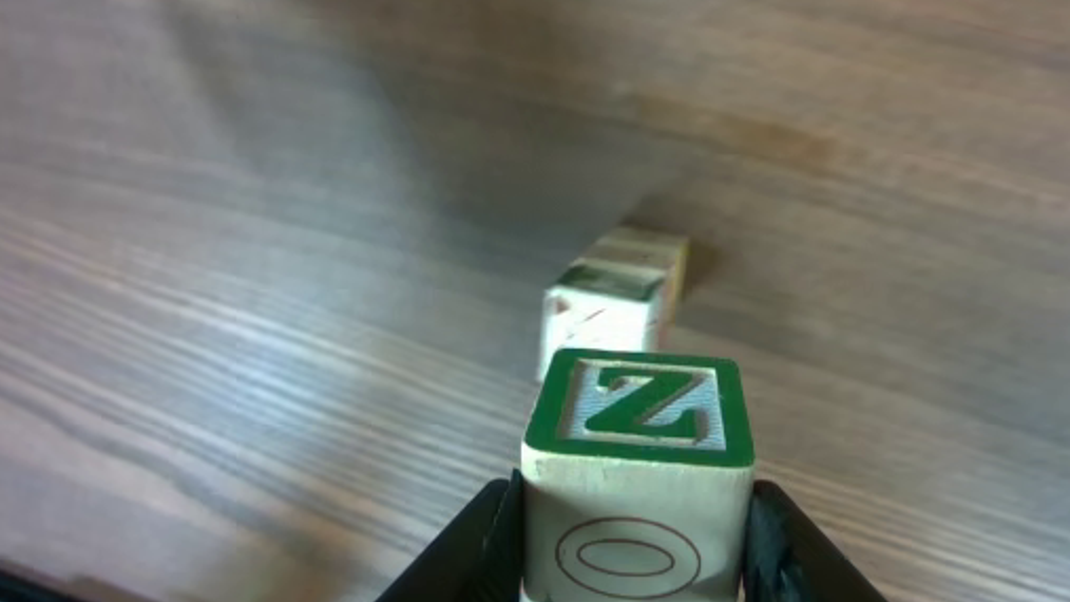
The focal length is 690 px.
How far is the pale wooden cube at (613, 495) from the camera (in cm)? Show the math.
Actual size ~ 2.9 cm
Opposite edges: (525, 489), (746, 504)
Apparent size = sqrt((746 - 525)**2 + (504 - 489)**2) = 222 px
Depth = focal length * actual size / apparent size = 690 * 2.9 / 222 = 9.0 cm
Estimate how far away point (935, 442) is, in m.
0.279
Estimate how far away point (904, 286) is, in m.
0.268
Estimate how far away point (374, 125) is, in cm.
29.6
